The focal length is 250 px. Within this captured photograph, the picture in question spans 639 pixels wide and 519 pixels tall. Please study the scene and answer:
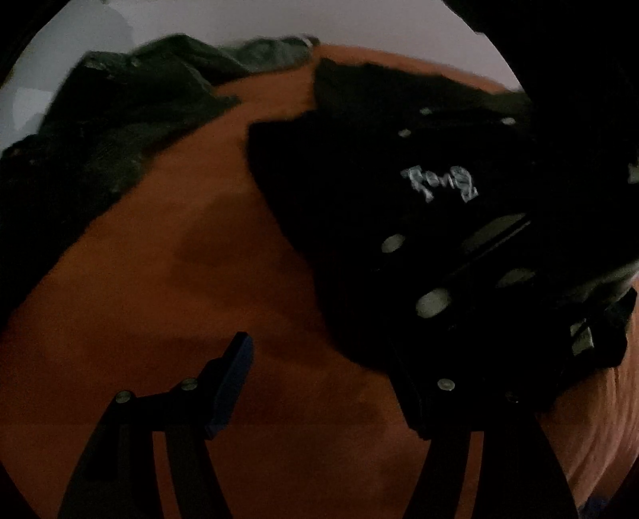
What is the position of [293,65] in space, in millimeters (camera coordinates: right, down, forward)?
(-47, -397, 357)

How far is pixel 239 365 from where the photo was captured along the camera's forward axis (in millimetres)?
100

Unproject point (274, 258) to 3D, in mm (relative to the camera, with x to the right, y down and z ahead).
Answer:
(-29, -7, 161)

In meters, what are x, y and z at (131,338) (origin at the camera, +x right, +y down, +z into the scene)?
(-0.129, 0.048, 0.129)

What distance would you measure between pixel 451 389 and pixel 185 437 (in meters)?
0.09

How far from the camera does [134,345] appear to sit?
0.13 meters

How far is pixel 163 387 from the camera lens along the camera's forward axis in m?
0.12

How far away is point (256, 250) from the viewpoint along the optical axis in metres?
0.16

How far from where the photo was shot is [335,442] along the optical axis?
0.11 metres

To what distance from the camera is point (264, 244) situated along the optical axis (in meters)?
0.17

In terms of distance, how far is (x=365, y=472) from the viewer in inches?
3.79

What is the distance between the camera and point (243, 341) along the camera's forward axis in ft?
0.36

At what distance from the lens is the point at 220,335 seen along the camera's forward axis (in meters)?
0.14

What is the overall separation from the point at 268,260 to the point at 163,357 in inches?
3.77
